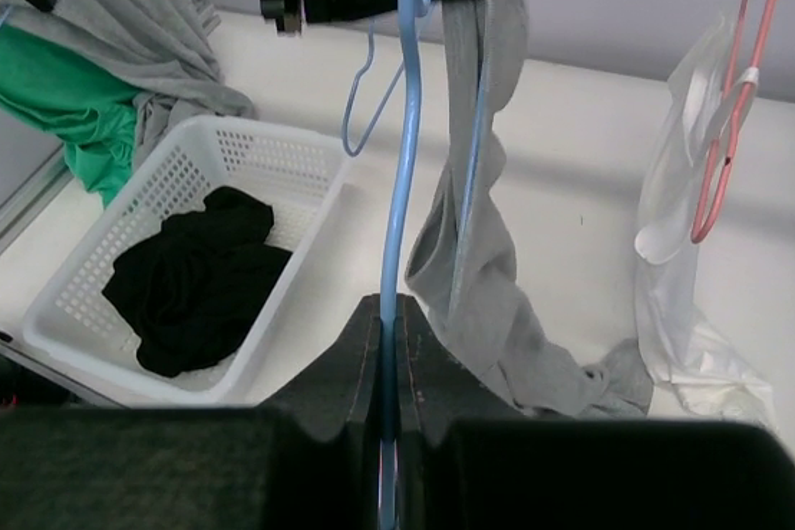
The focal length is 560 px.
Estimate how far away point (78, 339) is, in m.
0.623
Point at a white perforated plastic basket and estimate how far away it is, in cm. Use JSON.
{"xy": [292, 167], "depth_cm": 73.1}
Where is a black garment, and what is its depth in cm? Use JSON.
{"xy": [193, 287], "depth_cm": 61.0}
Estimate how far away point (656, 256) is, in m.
0.448
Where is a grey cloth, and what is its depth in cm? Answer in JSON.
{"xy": [135, 26], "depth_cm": 78.3}
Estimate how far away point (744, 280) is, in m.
0.614
